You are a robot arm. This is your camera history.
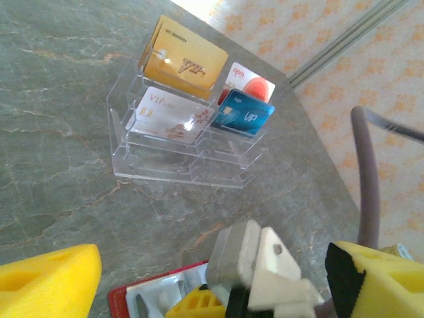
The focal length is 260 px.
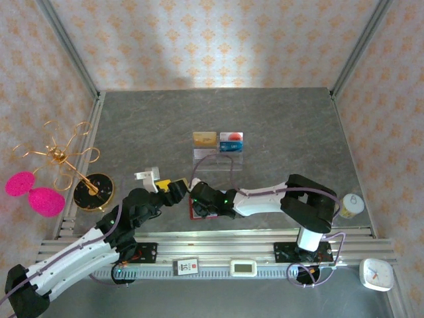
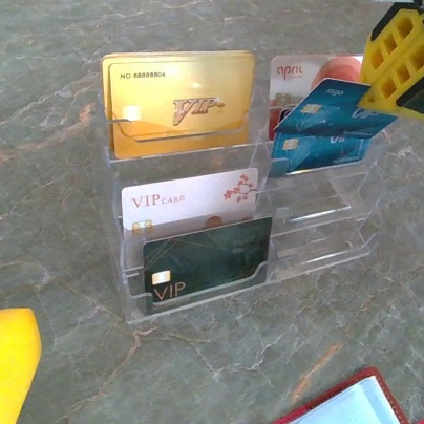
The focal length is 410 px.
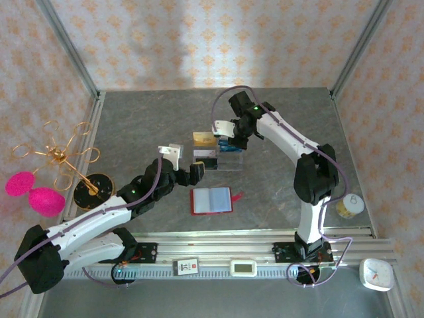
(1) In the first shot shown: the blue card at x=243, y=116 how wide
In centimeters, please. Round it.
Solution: 5 centimeters
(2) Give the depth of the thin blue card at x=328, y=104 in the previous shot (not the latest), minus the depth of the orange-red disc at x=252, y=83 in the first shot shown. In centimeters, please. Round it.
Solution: -10 centimeters
